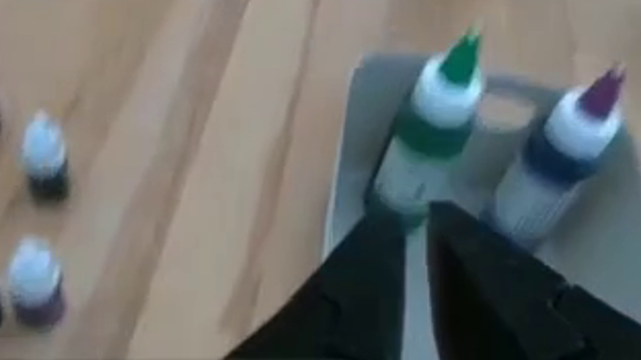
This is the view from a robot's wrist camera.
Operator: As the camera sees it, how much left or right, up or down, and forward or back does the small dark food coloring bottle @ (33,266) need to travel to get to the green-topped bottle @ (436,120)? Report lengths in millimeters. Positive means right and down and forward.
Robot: 154, -54, 34
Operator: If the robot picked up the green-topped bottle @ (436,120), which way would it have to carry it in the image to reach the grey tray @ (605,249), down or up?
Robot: down
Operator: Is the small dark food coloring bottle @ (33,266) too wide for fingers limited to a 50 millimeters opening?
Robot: No
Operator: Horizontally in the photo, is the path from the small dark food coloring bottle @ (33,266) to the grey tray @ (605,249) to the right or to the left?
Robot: right
